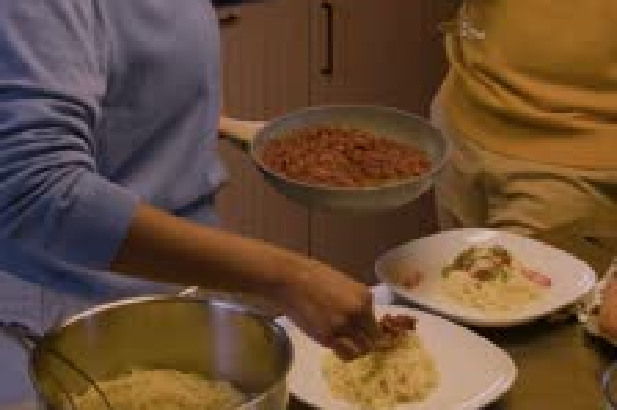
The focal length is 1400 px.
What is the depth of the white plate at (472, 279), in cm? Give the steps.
Edge pixels: (375, 272), (596, 286)
Real size ≈ 26.7 cm
Size in the image = √((596 - 375)² + (286 - 272)²) = 221 px
Distance from the camera = focal length · real size / size in the image = 1400 · 26.7 / 221 = 169.1 cm
